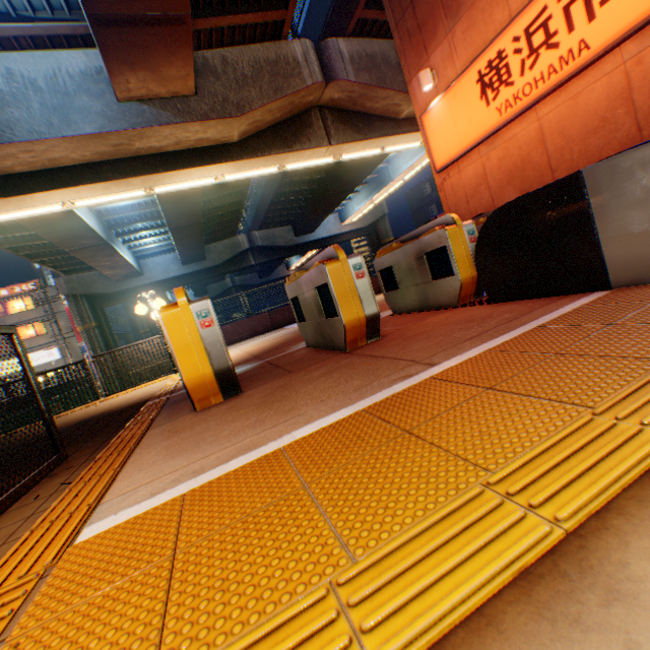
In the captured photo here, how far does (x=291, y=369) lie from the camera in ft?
12.7

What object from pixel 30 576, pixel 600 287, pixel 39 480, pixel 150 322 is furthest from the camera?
pixel 150 322

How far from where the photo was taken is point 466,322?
129 inches

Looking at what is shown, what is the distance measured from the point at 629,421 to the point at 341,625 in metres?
1.03

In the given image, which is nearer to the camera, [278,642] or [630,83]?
[278,642]

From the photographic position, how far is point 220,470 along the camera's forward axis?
1674 millimetres

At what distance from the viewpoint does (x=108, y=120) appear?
29.1ft

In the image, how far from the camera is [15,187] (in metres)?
9.31

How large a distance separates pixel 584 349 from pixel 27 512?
333 centimetres

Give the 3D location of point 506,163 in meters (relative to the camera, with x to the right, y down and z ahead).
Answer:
(4.26, -3.80, 7.63)

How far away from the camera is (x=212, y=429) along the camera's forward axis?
247 cm

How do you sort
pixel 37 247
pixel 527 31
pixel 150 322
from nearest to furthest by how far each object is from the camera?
pixel 527 31 < pixel 37 247 < pixel 150 322

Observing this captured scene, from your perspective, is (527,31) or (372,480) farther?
(527,31)

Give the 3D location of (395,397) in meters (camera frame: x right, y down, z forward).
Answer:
(0.40, 0.42, 1.86)

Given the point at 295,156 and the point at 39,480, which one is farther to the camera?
the point at 295,156

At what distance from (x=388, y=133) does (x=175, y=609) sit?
15634 millimetres

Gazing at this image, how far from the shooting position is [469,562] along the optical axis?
0.73m

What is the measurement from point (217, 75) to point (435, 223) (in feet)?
31.0

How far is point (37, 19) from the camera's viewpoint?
7.75 m

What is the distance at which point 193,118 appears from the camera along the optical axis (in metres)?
9.61

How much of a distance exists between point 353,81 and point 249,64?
3.62 metres

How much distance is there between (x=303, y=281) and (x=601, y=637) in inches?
163

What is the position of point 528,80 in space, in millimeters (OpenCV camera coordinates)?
(4068, -4879, 6492)
